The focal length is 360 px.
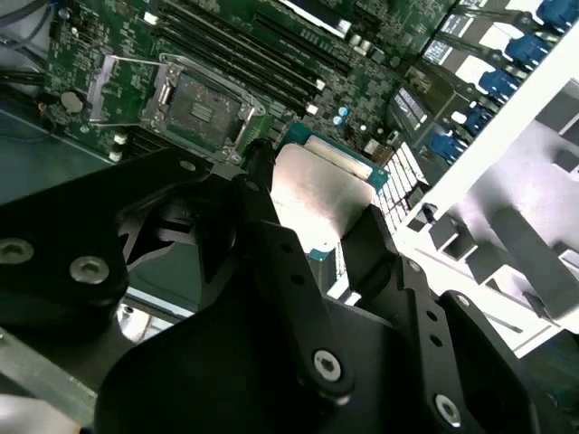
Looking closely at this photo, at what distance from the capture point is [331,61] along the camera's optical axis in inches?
11.71

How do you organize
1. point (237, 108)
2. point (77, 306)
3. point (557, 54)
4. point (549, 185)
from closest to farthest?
point (77, 306) → point (557, 54) → point (237, 108) → point (549, 185)

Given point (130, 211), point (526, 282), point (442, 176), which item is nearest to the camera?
point (130, 211)

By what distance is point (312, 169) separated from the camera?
142 mm

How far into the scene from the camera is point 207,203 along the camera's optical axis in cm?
10.6

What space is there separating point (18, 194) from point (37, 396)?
280mm

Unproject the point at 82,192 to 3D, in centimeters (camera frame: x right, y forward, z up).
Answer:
(-4.6, 8.0, 0.5)

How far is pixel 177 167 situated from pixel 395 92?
0.26 metres

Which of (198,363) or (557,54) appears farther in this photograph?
(557,54)

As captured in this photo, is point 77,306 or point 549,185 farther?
point 549,185

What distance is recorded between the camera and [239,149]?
35.2cm

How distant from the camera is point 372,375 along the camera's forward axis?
0.07 metres

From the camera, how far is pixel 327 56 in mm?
297

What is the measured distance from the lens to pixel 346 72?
0.30m

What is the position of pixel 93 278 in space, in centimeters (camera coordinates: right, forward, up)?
(-3.4, 6.3, -1.1)

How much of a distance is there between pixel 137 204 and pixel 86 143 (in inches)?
13.07

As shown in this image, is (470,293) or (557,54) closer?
(557,54)

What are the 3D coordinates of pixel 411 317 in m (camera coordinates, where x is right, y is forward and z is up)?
(0.031, 0.091, -0.027)

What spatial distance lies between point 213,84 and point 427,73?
180mm

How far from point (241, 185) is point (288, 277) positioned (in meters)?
0.04

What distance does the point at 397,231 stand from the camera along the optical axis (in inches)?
8.32

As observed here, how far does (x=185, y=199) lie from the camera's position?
0.340 ft
